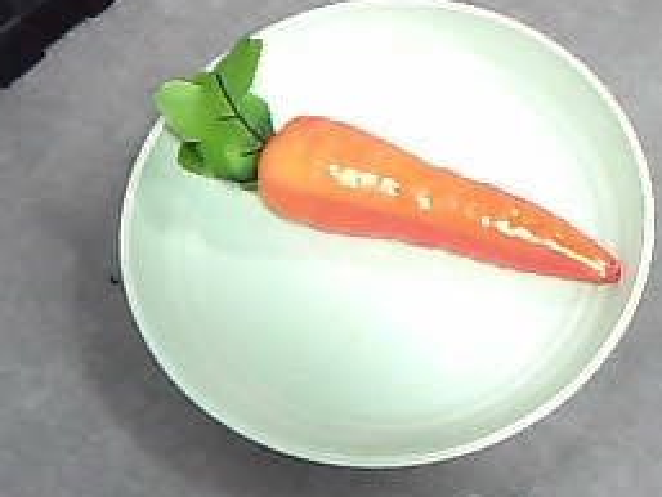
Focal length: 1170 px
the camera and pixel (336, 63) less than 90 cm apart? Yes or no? yes
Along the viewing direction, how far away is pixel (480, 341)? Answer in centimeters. Pixel (480, 341) appears at a camera distance of 44.2 cm.
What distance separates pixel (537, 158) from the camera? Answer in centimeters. Pixel (537, 158) sits 46.9 cm from the camera.
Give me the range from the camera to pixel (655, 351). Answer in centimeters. Pixel (655, 351) has a depth from the camera of 43.1 cm.
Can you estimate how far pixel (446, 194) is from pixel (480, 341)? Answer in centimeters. A string stretched from pixel (480, 341) to pixel (446, 194) would measure 5.8 cm.
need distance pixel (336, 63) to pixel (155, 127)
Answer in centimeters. The real-world distance between pixel (336, 63) and pixel (155, 127) is approximately 8.0 cm.
